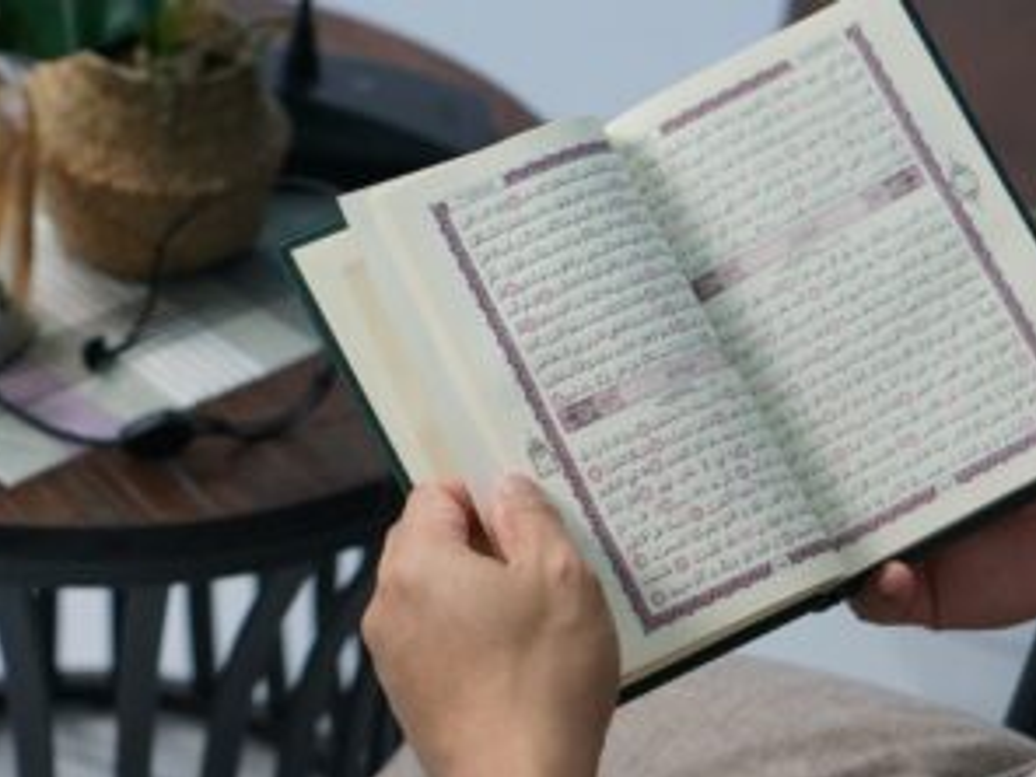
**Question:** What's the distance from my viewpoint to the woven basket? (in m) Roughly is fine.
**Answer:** 1.7 meters

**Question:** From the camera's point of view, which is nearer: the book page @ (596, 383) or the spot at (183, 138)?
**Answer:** the book page @ (596, 383)

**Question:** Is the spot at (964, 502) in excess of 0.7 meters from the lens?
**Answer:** yes

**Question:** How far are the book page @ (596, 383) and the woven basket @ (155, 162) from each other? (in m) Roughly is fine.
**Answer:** 0.5 meters

